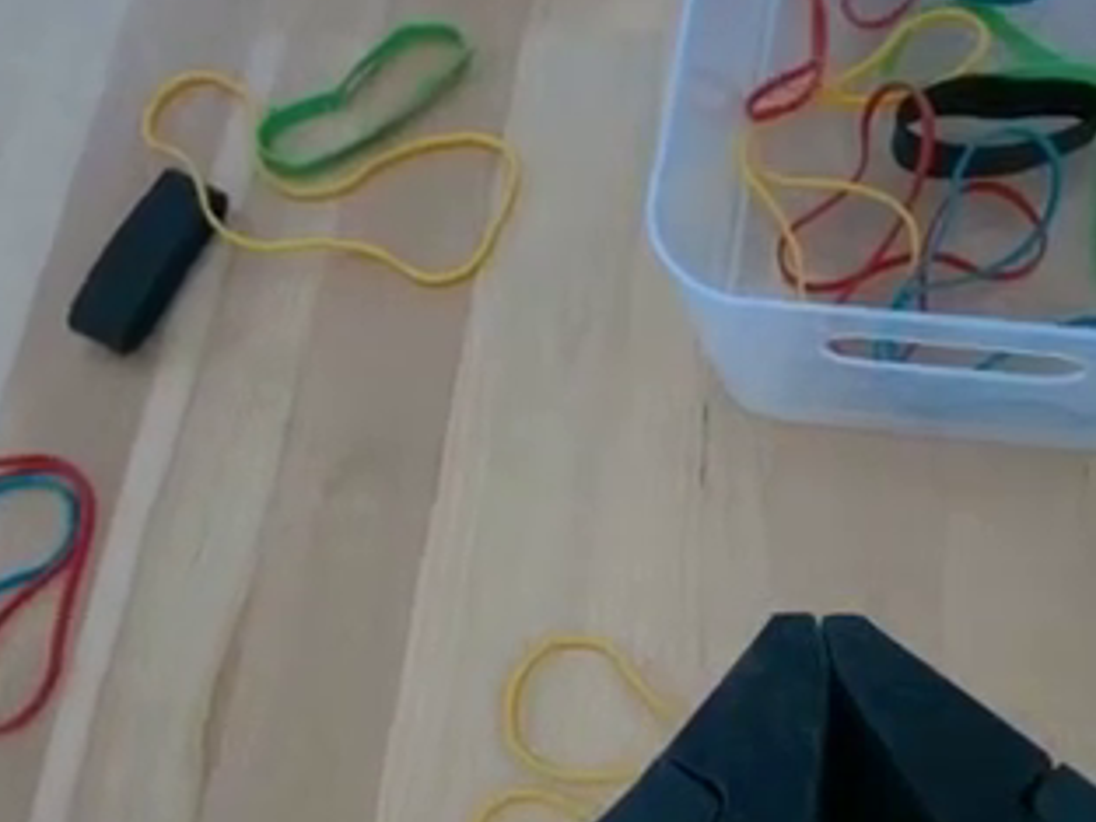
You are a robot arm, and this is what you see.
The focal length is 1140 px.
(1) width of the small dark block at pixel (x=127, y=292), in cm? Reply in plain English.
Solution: The real width of the small dark block at pixel (x=127, y=292) is roughly 2.4 centimetres.
